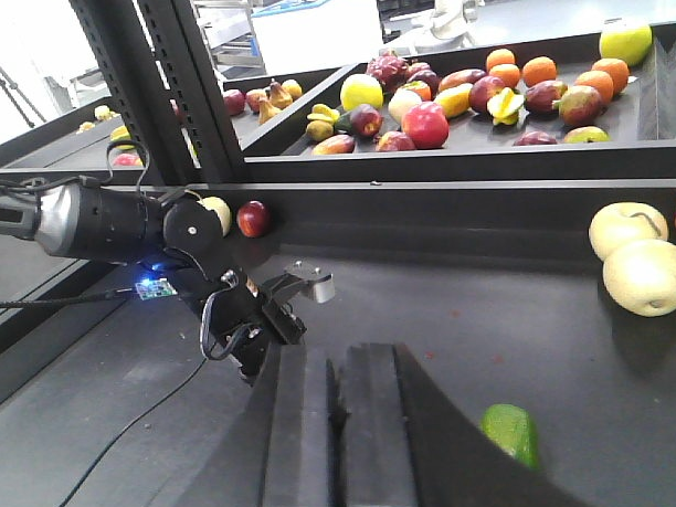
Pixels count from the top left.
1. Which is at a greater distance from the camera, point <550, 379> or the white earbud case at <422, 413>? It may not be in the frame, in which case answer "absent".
absent
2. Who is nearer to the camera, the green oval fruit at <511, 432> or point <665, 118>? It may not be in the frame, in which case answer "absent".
The green oval fruit at <511, 432>
